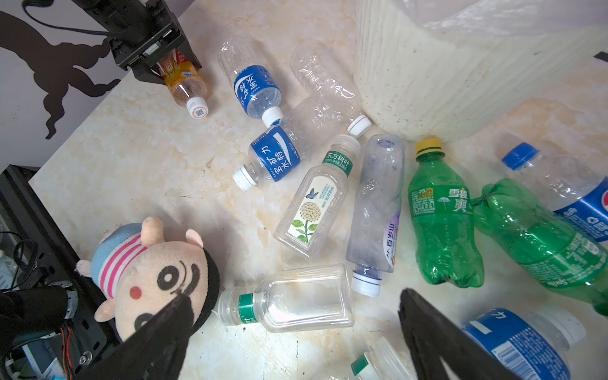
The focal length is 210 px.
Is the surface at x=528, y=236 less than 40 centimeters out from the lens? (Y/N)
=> Y
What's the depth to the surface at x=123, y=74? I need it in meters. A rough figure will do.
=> about 0.50 meters
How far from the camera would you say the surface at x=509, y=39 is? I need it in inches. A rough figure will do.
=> about 6 inches
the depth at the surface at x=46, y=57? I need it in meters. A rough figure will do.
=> about 0.39 meters
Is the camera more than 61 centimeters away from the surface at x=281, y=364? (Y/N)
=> N
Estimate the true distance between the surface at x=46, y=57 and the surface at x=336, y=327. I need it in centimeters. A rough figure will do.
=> about 64 centimeters
